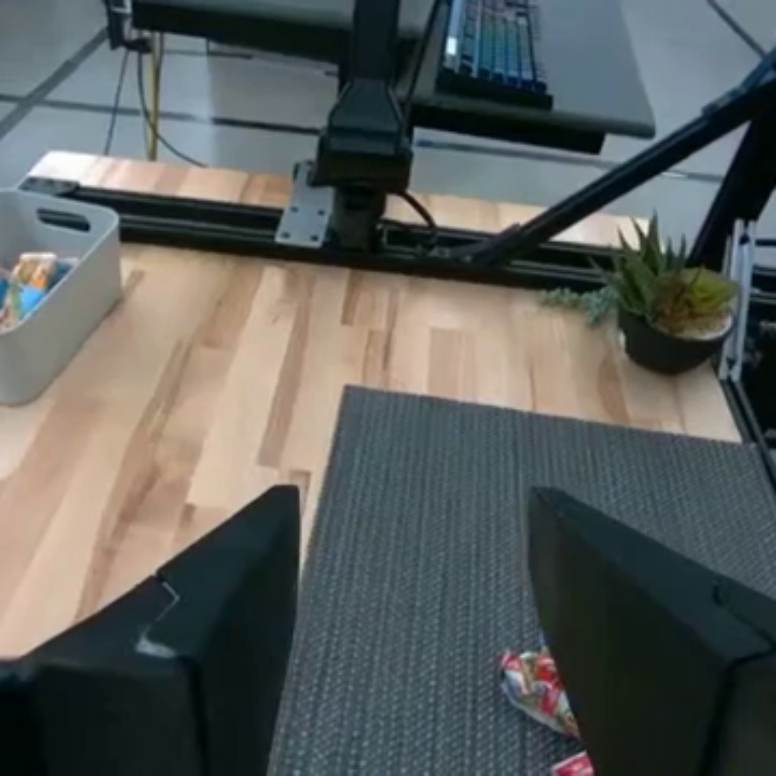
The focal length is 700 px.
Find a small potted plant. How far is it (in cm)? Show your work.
Pixel: (673, 298)
Edge pixels: (622, 333), (687, 250)
Size in the image = sqrt((687 - 622)^2 + (333 - 250)^2) = 105 px
True size: about 9.1 cm
Depth = focal length * true size / size in the image = 700 * 9.1 / 105 = 60.7 cm
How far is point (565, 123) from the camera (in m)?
0.928
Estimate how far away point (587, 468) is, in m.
0.562
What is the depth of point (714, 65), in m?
3.327
